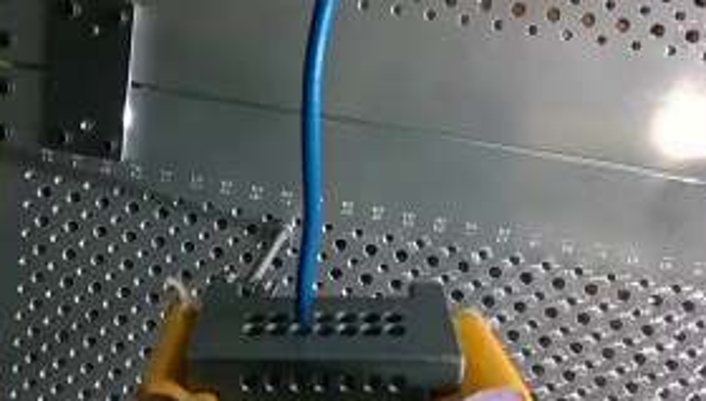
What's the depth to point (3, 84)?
482 mm
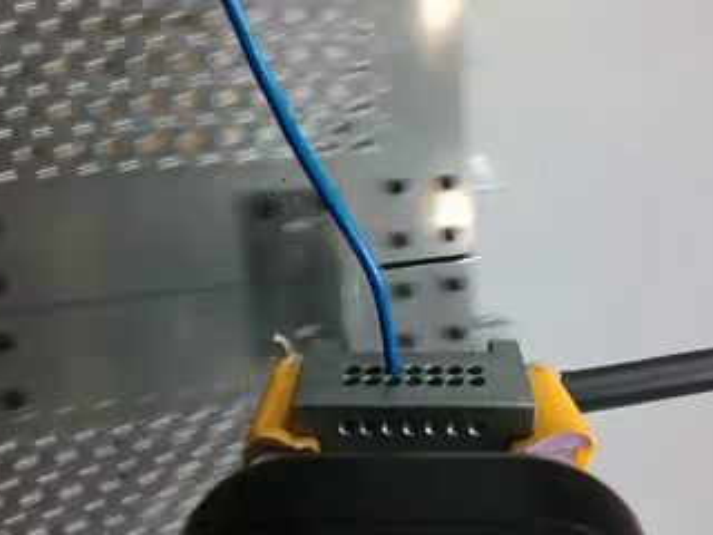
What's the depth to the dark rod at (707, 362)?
460 mm
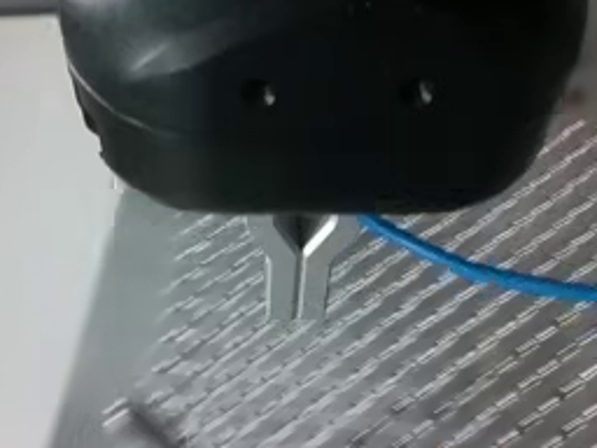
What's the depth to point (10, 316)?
437 mm
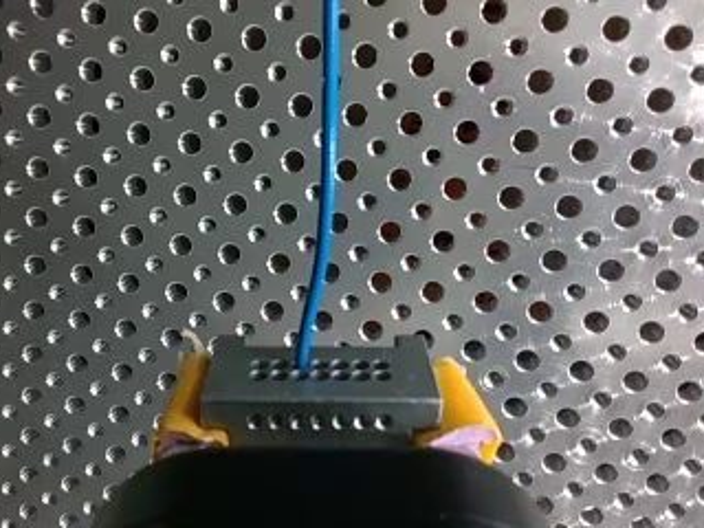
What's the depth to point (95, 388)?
281 mm
